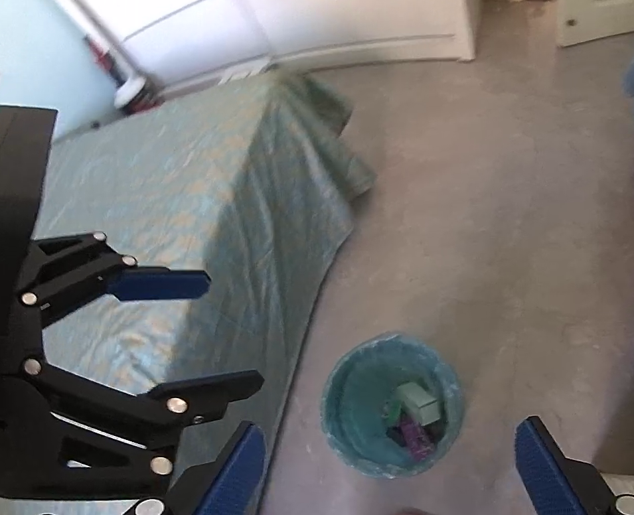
Q1. quick check: the surface at (140,164) or the surface at (405,375) closer to cam?
A1. surface at (405,375)

Q2. Estimate the true distance between the surface at (418,81) and the surface at (140,164). (in millimetres) Just the number.
A2. 951

Q3. Given the surface at (466,81) and the surface at (531,407), return the one closer to the camera.
A3. surface at (531,407)

